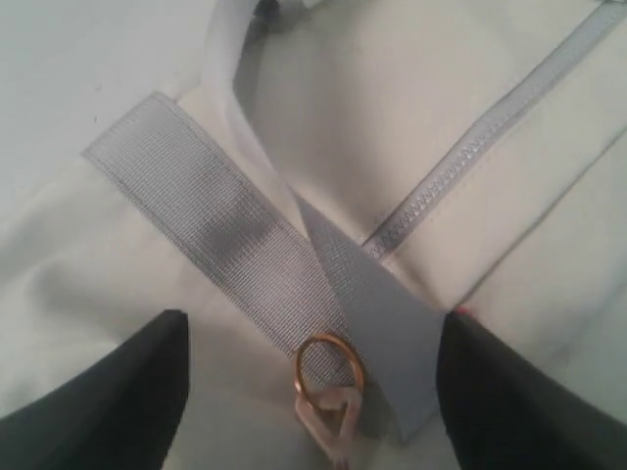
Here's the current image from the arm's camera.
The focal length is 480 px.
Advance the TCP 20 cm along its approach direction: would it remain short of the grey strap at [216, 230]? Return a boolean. False
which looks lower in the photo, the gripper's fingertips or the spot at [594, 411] The spot at [594, 411]
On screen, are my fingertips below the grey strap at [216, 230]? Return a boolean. True
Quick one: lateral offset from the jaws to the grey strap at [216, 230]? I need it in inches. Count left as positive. 1.5
